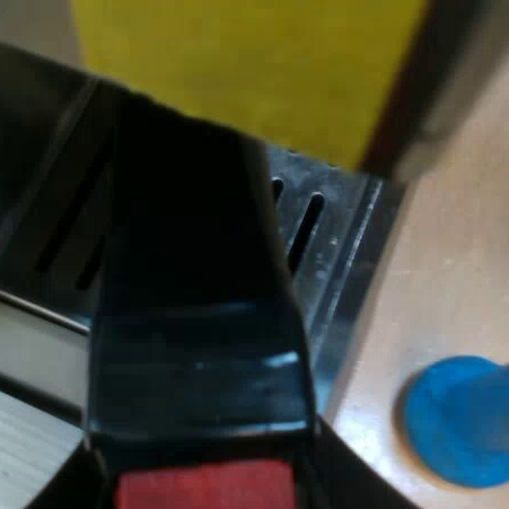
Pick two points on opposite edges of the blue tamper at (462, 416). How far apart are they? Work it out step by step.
Physical span ≈ 5.2 cm
Endpoints: (462, 356), (462, 486)
Apparent span = 486 − 356 = 130 px
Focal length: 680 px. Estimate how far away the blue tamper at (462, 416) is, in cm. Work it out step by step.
Depth = focal length × physical span / apparent span = 680 × 5.2 / 130 = 27.2 cm
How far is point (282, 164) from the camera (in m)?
0.259
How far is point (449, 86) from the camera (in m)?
0.055
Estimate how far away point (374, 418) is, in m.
0.279
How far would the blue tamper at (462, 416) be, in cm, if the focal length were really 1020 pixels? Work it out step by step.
Depth = focal length × physical span / apparent span = 1020 × 5.2 / 130 = 40.8 cm
